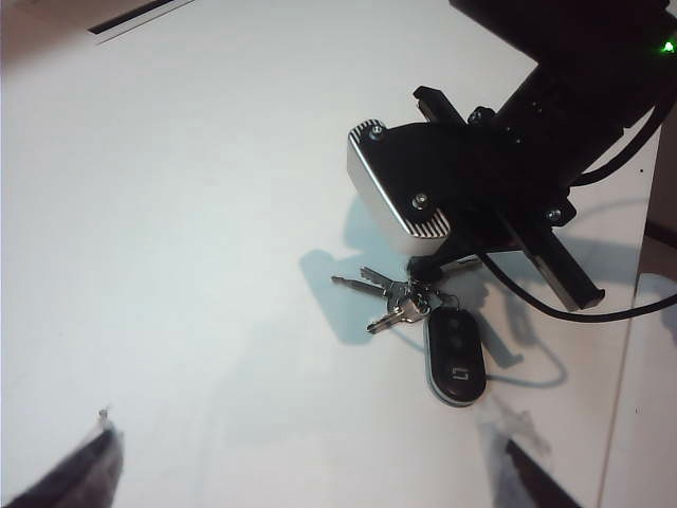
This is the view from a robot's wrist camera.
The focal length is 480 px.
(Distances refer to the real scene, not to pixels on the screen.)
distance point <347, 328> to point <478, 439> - 4.0 inches.
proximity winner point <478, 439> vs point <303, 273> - Point <478, 439>.
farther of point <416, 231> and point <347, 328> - Point <347, 328>.
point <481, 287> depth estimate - 13.9 inches.
